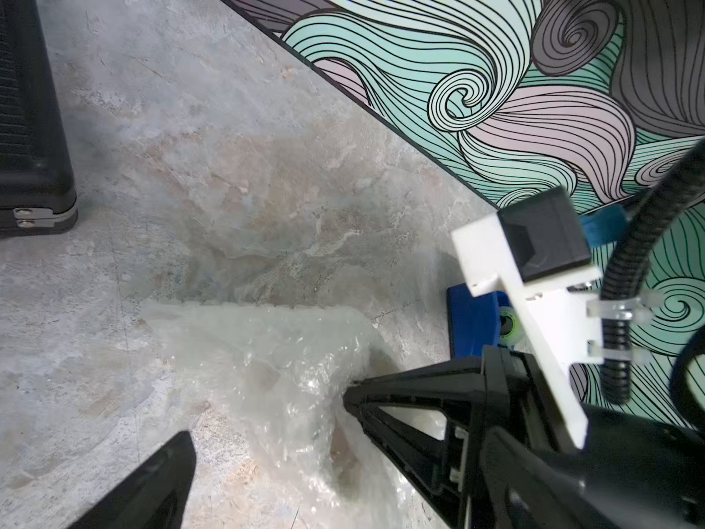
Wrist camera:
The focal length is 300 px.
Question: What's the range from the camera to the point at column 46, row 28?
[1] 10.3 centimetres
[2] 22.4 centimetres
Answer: 2

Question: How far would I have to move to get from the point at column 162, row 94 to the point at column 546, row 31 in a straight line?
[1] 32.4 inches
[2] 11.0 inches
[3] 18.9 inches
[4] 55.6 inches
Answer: 3

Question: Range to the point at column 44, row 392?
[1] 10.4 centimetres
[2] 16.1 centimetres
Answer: 2

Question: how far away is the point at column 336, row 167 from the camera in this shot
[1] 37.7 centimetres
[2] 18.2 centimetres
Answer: 1

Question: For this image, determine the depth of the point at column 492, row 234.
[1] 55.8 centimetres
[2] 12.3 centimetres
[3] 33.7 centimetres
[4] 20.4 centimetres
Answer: 2

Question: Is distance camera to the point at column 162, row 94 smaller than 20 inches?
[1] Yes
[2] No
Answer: 1

